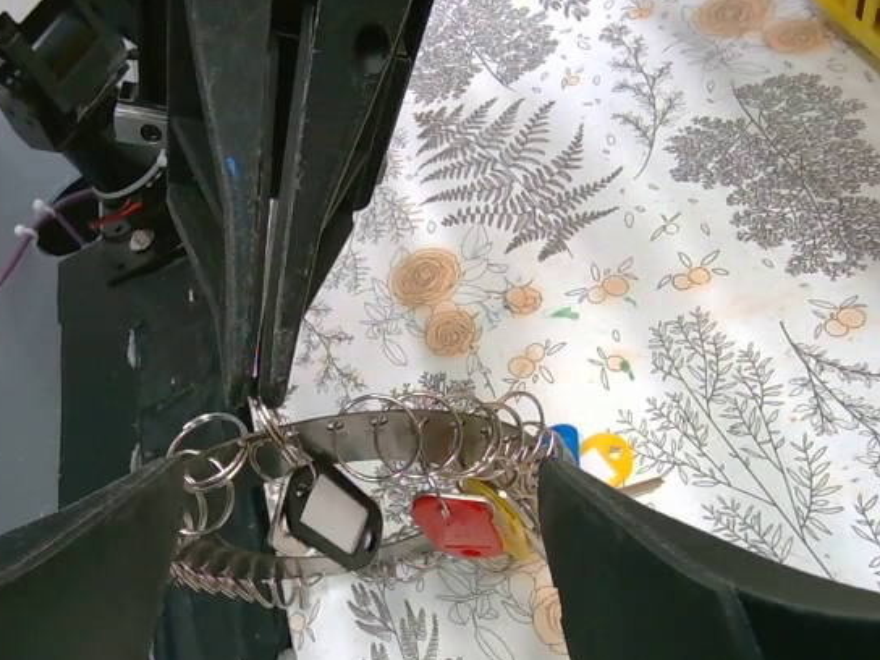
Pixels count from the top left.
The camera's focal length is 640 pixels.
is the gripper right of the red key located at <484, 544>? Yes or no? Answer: no
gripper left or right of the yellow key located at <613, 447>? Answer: left
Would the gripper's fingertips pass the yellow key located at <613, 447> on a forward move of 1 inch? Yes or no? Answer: no
